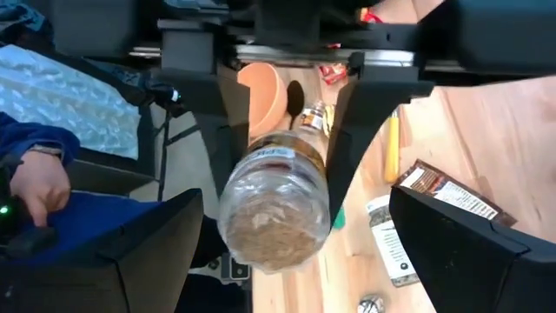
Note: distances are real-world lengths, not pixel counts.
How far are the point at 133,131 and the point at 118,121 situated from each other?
0.140 m

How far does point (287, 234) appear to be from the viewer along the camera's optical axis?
0.090 meters

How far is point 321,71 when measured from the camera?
0.525 metres

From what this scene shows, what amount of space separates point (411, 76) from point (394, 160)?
1.101 ft

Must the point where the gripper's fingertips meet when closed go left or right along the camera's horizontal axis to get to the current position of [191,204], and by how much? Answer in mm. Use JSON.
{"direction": "left", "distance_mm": 39}

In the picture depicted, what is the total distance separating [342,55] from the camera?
0.116 meters

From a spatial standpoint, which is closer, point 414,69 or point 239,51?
point 414,69

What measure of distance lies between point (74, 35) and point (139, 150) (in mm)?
2537

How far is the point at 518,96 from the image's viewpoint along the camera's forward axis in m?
0.345

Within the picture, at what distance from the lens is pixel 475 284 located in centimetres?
6.8

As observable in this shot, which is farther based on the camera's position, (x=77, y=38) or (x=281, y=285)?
(x=281, y=285)

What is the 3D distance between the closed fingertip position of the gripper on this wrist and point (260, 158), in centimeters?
2.4

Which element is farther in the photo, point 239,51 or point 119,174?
point 119,174

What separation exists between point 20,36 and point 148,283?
0.698 m

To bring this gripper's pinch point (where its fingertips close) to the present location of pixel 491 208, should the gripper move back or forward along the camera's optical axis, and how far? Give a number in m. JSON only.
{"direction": "forward", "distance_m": 0.220}

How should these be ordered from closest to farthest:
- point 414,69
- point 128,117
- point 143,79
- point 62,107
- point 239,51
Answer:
point 414,69
point 239,51
point 143,79
point 62,107
point 128,117

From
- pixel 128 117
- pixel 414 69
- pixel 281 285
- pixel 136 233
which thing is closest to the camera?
pixel 136 233

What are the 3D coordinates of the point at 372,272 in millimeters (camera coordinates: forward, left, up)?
(392, -133, -164)

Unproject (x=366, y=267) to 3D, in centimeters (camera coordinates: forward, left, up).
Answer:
(39.8, -12.7, -16.0)

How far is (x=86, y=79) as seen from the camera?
236.3 cm

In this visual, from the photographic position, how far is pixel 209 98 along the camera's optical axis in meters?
0.112

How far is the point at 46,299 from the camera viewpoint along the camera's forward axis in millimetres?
42

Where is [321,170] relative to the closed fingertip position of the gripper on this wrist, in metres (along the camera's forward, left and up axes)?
(0.002, -0.007, 0.012)

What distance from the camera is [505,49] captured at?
3.46 inches

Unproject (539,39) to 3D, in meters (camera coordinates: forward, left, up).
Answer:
(0.087, -0.081, 0.035)

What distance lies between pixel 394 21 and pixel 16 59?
2589 mm

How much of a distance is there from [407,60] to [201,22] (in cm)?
8.0
